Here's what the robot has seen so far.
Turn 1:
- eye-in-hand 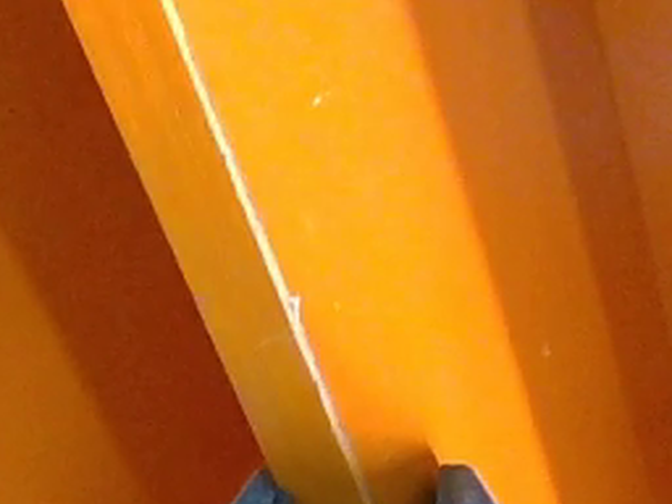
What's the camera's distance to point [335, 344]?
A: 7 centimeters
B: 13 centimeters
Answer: B
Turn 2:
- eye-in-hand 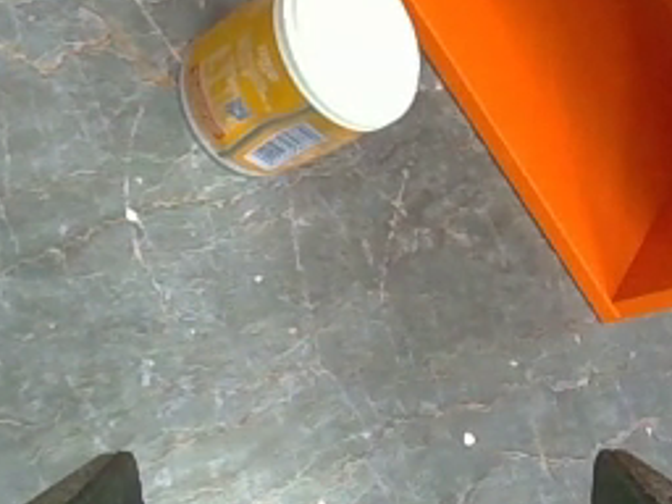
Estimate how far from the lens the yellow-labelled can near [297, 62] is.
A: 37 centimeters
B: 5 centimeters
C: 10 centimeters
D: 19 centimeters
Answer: A
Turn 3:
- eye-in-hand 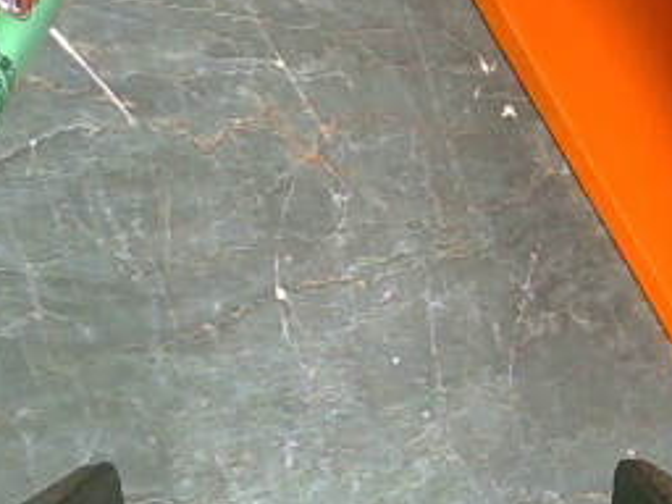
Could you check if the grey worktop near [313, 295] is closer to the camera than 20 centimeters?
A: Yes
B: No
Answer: B
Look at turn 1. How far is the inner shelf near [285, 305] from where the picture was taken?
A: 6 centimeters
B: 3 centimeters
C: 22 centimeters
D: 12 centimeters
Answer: D
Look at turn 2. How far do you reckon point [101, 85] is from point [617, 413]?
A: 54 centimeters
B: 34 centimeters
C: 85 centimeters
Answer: B
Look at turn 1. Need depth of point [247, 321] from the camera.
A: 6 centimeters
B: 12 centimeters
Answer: B
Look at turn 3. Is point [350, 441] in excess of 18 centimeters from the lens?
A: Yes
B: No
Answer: A
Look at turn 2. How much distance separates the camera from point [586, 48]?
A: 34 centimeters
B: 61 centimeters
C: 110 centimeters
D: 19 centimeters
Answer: B
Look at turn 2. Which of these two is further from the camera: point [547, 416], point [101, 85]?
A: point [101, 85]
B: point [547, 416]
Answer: B
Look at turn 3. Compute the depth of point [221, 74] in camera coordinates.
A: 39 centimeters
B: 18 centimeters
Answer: A
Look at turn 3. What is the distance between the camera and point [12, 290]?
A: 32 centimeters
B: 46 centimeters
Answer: A
